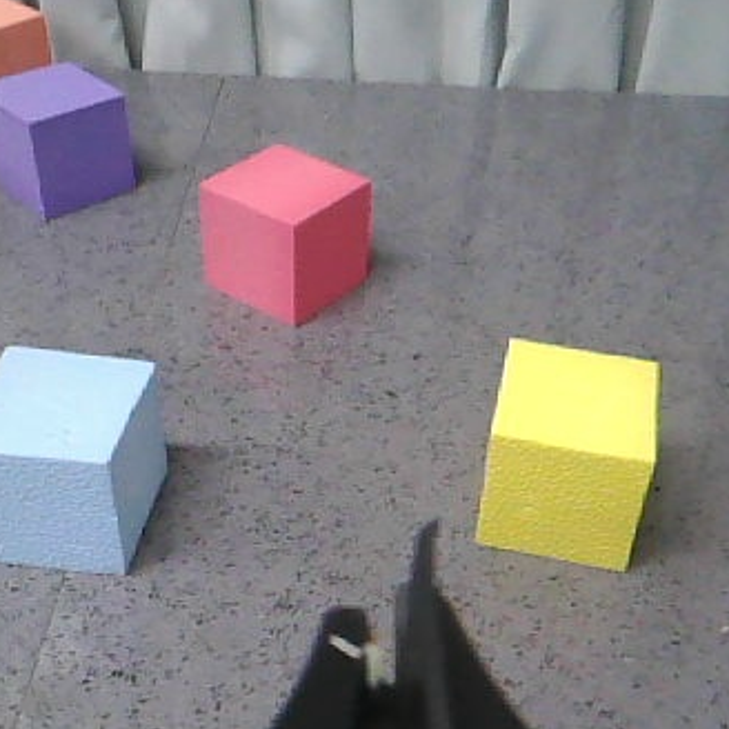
Q: The yellow cube is how far from the camera?
1: 0.764 m
2: 0.410 m
3: 0.118 m
4: 0.220 m
A: 2
Q: Does the yellow cube measure less than 0.13 m from side to side?
1: Yes
2: No
A: 1
Q: Along whichever side is longest, how long is the yellow cube?
1: 0.083 m
2: 0.142 m
A: 1
